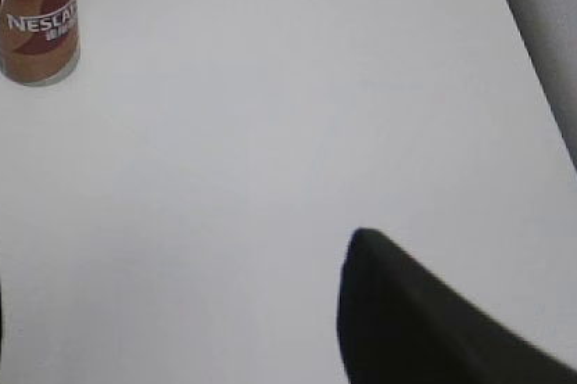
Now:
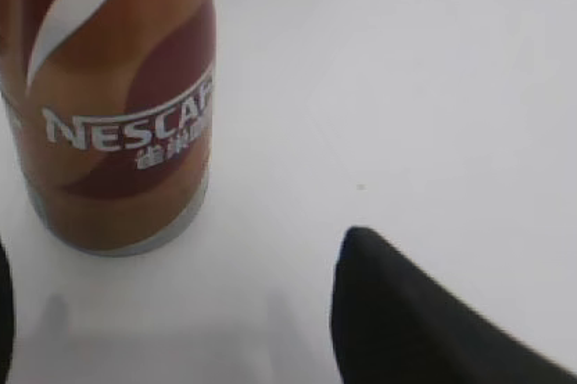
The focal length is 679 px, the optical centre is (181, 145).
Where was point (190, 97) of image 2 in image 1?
[66, 9]
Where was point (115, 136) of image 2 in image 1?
[37, 25]
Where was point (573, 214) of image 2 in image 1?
[245, 62]
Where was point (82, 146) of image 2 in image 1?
[23, 29]
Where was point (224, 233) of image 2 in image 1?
[88, 76]
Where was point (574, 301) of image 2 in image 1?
[238, 96]
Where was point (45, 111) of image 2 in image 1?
[8, 15]
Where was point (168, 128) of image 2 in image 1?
[58, 21]
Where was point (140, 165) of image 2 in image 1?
[48, 38]
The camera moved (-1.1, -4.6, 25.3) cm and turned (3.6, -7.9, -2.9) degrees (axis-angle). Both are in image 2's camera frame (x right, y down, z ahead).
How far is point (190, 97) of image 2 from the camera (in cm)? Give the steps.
Same point in image 1: (66, 9)
Lens distortion: small
With the camera's turn undone = (66, 9) rotated by (-3.6, 7.9, 2.9) degrees = (167, 51)
Disparity in y = 51 - 97 = -46 px
Pixels from centre = 51 - 145 = -94 px
Depth = (focal length · move down - pixels from centre · move ahead) / disparity = (679 · (-4.6) - (-94) · 25.3) / (-46) = (-3123.4 - (-2378.2)) / (-46) = -745.2 / (-46) = 16.2 cm
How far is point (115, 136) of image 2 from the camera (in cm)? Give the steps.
Same point in image 1: (37, 25)
Lens distortion: small
With the camera's turn undone = (37, 25) rotated by (-3.6, 7.9, 2.9) degrees = (138, 66)
Disparity in y = 66 - 136 = -70 px
Pixels from centre = 66 - 145 = -79 px
Depth = (focal length · move down - pixels from centre · move ahead) / disparity = (679 · (-4.6) - (-79) · 25.3) / (-70) = (-3123.4 - (-1998.7)) / (-70) = -1124.7 / (-70) = 16.1 cm
